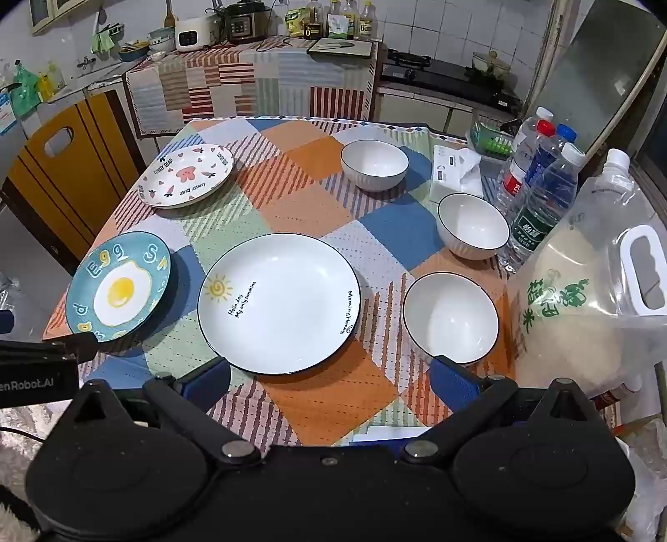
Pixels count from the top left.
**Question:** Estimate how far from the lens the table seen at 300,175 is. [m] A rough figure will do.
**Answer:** The table seen at 300,175 sits about 0.56 meters away.

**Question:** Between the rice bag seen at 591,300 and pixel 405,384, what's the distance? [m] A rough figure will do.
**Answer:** The distance is about 0.23 meters.

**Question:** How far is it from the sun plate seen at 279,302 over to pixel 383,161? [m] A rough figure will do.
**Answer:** Around 0.33 meters, point to point.

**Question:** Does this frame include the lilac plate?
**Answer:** Nope.

